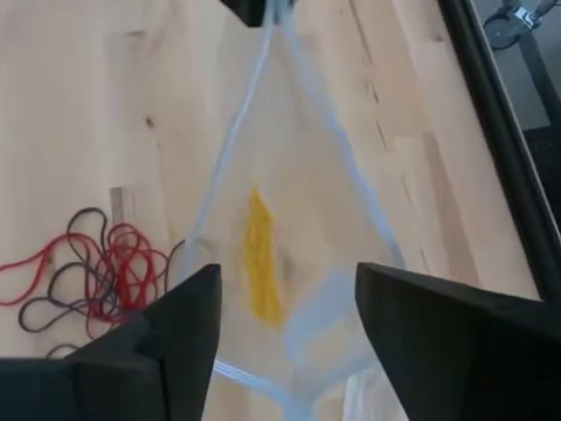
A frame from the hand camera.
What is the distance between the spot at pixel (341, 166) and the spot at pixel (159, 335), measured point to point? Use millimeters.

302 mm

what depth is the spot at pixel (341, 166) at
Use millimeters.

351 mm

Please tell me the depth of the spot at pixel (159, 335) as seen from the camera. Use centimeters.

6.5 cm

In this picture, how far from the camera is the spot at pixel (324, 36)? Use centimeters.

38.7 cm

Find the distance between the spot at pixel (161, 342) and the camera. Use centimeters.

6.3 cm

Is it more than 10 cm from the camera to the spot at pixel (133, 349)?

nope

